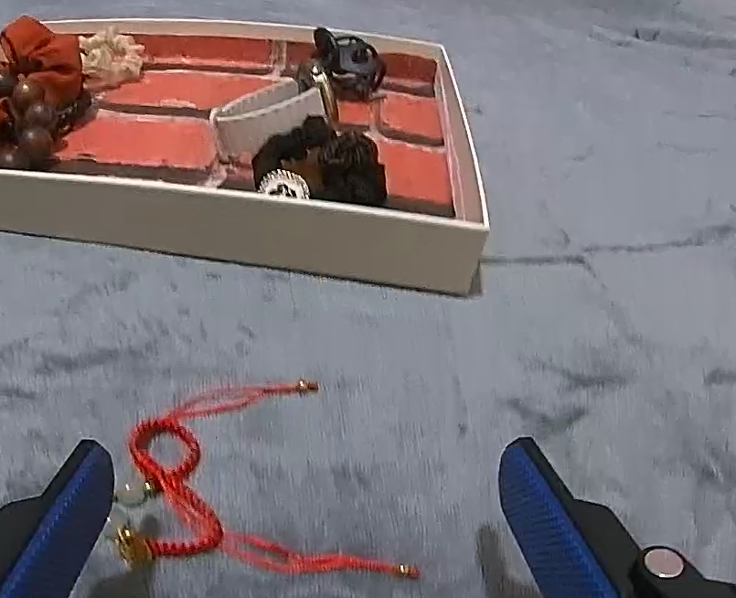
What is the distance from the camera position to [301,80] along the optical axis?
29.8cm

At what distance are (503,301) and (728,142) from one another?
0.33 m

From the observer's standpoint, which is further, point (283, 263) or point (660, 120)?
point (660, 120)

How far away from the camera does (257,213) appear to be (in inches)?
8.03

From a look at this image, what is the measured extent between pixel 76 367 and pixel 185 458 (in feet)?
0.17

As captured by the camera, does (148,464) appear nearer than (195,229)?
Yes

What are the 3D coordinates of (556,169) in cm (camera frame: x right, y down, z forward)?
(11.8, -7.9, 33.1)

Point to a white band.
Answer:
[265, 120]

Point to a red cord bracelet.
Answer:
[201,495]

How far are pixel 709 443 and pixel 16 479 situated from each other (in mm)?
235

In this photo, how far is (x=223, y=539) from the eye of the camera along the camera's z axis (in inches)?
5.34

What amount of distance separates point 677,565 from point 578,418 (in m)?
0.12

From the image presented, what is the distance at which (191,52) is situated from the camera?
1.265 ft

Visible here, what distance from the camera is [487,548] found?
0.481ft

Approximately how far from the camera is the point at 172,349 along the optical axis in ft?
0.59

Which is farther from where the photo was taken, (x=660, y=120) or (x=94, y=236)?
(x=660, y=120)

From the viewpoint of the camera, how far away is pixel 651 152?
37.3 cm

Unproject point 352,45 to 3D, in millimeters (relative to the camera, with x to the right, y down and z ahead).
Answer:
(-7, -167, 346)

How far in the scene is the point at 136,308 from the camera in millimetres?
192
